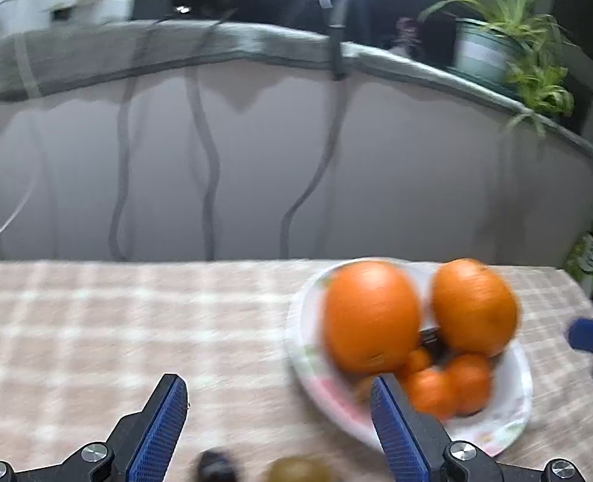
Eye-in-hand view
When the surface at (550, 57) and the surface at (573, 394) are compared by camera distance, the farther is the surface at (550, 57).
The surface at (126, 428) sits 3.1 in from the camera.
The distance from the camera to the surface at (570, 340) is 6.2 in.
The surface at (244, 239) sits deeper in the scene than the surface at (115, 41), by 7.6 in.
